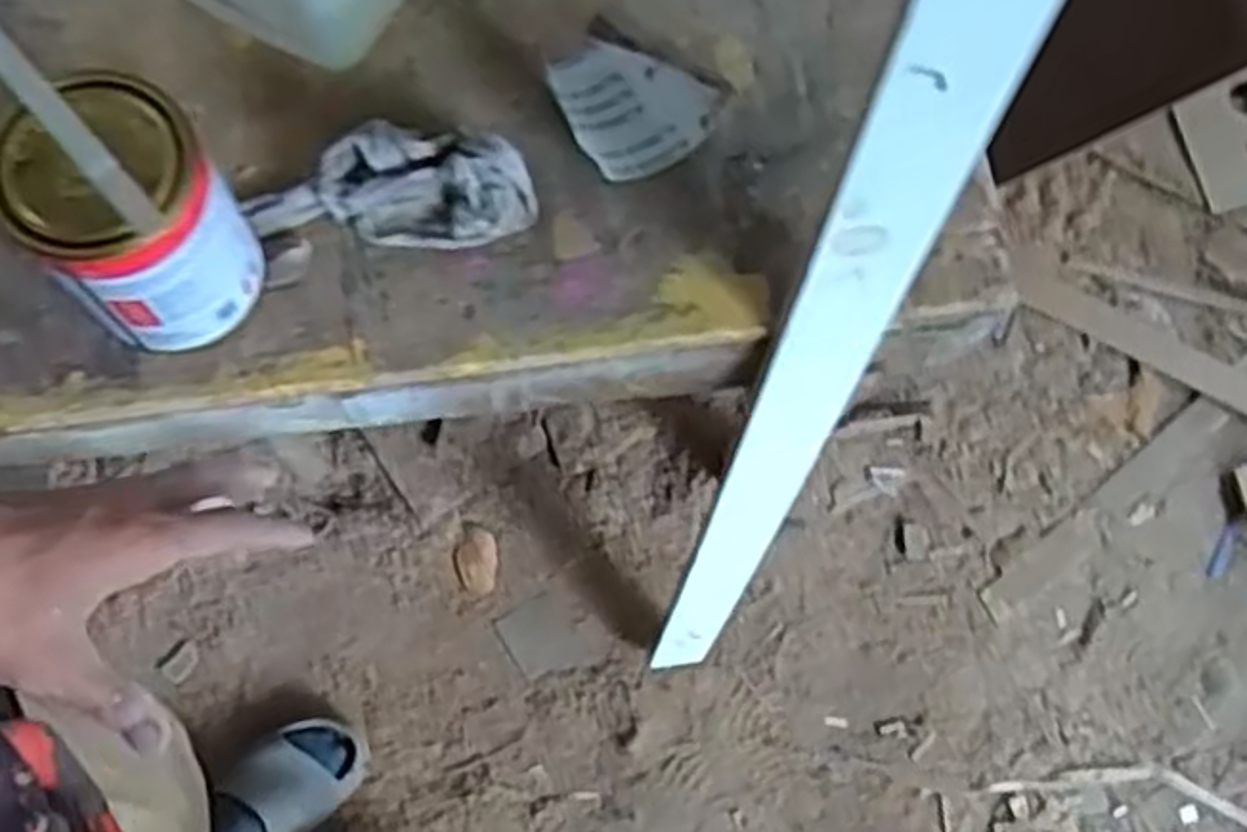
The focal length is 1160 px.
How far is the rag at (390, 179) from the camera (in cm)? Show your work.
Edge pixels: (245, 203), (536, 223)
Real span ≈ 18.5 cm
Span in the image = √((536 - 245)² + (223 - 203)²) = 292 px
Depth = focal length · real span / span in the image = 1160 · 18.5 / 292 = 73.5 cm
